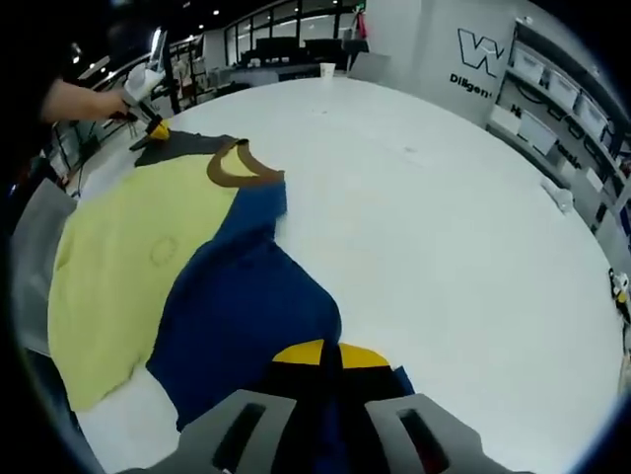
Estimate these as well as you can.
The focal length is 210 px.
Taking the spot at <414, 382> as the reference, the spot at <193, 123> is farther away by 259 mm.
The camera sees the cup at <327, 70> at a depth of 700 mm.
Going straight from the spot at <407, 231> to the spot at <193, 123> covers 526 mm.
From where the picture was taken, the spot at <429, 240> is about 178 mm away.
